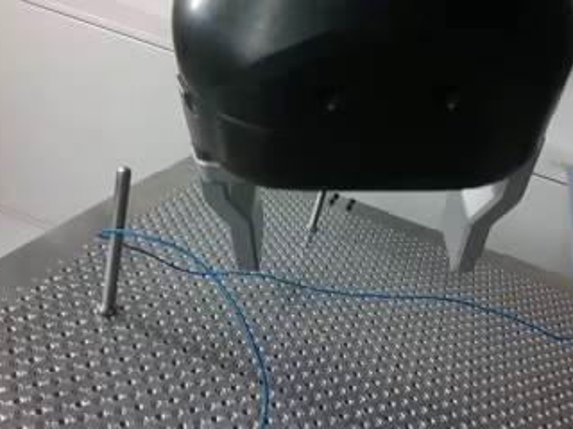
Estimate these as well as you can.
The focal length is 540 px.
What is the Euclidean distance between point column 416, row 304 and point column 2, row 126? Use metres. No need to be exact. ~1.5 m
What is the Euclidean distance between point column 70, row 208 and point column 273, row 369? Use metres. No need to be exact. ~1.4 m
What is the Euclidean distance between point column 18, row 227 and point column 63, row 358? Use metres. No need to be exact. ~1.5 m
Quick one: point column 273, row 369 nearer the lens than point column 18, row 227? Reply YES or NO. YES
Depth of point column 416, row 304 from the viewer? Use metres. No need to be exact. ~0.7 m
